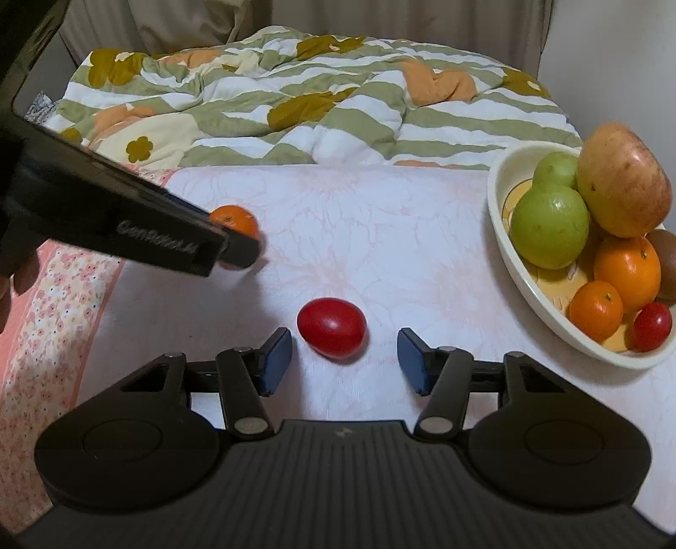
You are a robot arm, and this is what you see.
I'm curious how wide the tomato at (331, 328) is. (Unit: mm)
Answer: 38
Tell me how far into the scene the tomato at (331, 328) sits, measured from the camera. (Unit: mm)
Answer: 149
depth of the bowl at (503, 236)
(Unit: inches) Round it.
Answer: 6
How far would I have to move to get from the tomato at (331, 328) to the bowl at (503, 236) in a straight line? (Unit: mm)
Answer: 108
